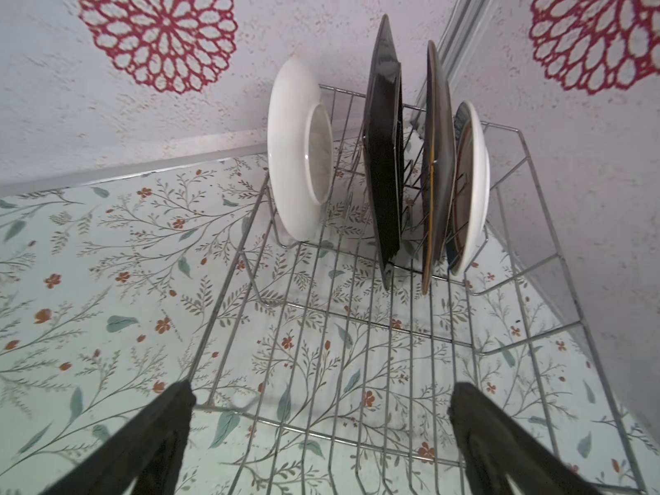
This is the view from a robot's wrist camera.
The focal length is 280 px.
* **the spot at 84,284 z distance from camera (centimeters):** 32.2
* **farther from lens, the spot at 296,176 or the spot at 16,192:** spot at 16,192
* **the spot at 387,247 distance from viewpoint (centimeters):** 28.3
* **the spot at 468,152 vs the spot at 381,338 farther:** spot at 381,338
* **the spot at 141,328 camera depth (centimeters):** 30.9
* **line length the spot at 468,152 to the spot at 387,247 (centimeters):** 12.2
